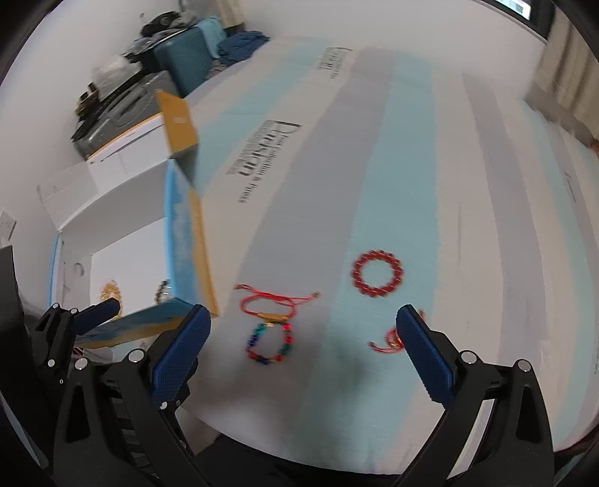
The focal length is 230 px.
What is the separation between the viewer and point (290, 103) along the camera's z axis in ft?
1.82

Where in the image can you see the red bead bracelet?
(378,273)

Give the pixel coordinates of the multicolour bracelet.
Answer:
(269, 344)

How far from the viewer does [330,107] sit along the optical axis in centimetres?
53.4

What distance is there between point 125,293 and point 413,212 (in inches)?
21.44

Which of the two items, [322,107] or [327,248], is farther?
[322,107]

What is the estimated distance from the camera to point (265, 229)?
368 millimetres

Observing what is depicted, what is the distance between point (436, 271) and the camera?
0.32 meters

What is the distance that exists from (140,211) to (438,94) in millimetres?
899

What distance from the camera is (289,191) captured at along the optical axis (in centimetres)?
40.3

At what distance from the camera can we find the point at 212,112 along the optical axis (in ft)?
1.87

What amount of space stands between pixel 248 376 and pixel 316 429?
0.12 metres

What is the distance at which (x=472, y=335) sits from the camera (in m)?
0.26

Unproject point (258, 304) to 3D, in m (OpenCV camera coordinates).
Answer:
(-0.066, 0.086, 0.312)

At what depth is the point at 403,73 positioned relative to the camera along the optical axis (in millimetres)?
611

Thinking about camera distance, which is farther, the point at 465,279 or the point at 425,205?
the point at 425,205

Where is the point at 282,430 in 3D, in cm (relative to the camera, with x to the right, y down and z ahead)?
(-3.1, 25.2, 23.5)

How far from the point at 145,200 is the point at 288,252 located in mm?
280

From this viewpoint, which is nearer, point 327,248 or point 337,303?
point 337,303
